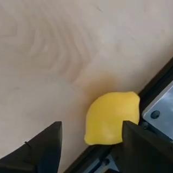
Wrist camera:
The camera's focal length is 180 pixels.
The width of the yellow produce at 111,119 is 5 cm.
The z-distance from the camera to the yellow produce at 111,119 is 15 cm.
